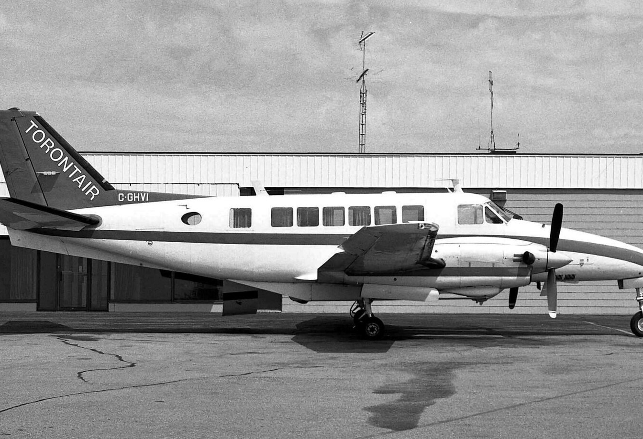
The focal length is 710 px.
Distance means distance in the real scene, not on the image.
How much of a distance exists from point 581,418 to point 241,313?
10.4 m

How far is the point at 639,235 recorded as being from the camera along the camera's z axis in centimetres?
2620

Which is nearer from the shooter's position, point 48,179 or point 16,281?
point 48,179

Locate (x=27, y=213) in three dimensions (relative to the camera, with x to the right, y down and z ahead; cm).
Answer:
(-660, -13, 1589)

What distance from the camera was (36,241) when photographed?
54.9 ft

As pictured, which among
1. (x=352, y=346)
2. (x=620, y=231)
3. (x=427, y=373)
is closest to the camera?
(x=427, y=373)

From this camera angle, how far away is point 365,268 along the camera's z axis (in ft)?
50.8

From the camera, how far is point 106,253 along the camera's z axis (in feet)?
55.3

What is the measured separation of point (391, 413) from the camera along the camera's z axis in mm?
8095

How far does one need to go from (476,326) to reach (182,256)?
8351 mm

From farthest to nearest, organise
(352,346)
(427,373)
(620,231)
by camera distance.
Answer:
(620,231)
(352,346)
(427,373)

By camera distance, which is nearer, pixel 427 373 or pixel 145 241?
pixel 427 373

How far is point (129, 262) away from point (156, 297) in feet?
32.6

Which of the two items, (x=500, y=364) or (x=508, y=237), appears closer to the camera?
(x=500, y=364)

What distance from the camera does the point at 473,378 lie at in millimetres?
10534

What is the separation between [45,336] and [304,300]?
6015mm

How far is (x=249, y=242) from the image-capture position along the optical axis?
16.4m

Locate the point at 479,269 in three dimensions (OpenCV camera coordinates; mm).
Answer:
(3434, 1096, 15414)

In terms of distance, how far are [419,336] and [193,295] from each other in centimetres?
1247

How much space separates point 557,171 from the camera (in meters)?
26.4

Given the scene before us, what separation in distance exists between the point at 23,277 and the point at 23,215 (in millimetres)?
12091

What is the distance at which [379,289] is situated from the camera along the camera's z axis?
51.6 feet

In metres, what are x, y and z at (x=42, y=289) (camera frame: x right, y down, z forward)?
(-10.47, 2.62, 26.47)
